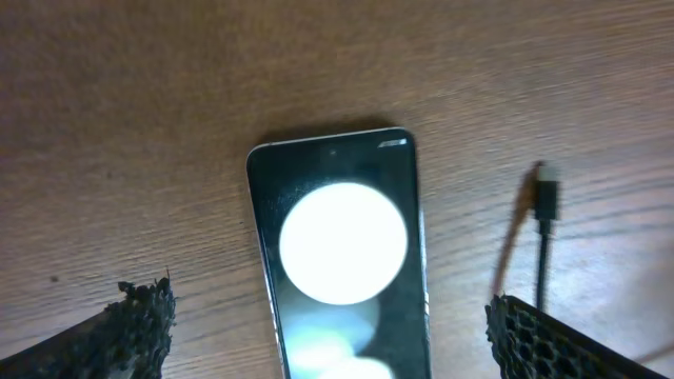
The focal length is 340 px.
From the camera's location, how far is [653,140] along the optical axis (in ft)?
0.551

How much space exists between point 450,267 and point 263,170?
0.101m

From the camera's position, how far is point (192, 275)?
15.4cm

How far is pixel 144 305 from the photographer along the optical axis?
0.088 metres

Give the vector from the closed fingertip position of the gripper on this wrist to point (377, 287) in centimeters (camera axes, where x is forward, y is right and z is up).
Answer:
(6.3, 2.0, -1.2)

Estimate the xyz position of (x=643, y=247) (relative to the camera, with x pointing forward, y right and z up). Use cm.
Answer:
(17.9, 16.2, -3.1)

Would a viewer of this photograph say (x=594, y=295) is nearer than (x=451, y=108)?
No

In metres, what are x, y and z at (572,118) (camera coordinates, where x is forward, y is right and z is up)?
(0.161, 0.112, 0.034)

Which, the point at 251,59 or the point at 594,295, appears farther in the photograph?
the point at 594,295

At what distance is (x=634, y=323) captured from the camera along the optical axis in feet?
0.613

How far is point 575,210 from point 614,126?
0.144 ft

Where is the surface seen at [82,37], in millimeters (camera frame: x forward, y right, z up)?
(132, -100, 60)

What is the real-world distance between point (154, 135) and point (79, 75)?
0.036m

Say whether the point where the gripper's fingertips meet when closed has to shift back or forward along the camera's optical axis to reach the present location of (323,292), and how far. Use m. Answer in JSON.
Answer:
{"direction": "forward", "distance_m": 0.061}

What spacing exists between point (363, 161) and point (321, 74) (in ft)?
0.135

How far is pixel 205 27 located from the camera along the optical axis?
0.137m

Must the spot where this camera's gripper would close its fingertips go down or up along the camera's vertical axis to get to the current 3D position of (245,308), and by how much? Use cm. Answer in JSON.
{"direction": "down", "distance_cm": 2.2}

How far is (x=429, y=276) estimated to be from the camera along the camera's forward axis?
0.167m

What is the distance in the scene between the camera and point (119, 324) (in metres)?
0.077

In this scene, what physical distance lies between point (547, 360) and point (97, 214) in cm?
16.6

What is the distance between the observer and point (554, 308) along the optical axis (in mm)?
179

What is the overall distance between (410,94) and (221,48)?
82 millimetres

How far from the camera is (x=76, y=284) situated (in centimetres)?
14.9

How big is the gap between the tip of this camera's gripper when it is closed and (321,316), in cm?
6.9
